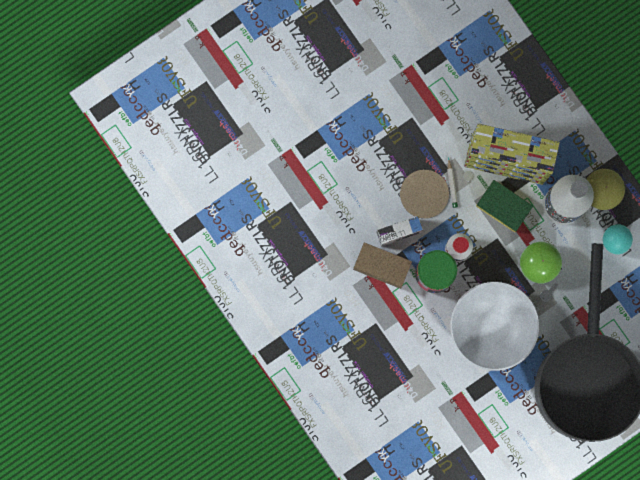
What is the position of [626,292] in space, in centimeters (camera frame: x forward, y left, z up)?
(489.6, -58.1, -10.0)

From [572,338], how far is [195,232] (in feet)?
2.433

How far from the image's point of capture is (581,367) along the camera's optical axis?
16.009 feet

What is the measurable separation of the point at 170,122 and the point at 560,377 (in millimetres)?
885

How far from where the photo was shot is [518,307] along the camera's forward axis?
4871mm

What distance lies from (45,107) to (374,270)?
1.045 meters

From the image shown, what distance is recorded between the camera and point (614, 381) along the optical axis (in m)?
4.878

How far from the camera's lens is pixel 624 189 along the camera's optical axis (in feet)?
15.965

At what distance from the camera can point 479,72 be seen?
4.930 metres

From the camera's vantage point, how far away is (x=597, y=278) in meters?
4.764

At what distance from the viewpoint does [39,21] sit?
5.558 m

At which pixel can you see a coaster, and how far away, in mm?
[424,194], 4906 mm

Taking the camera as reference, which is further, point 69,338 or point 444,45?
point 69,338

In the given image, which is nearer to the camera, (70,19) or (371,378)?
(371,378)

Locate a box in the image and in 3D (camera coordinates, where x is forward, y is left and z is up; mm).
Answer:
[511,154], at (4696, -348, 156)

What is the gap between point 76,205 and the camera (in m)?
5.525

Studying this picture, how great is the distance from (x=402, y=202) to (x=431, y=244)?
97 millimetres

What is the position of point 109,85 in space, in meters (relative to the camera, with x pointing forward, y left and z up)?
(4.925, 0.402, 0.295)
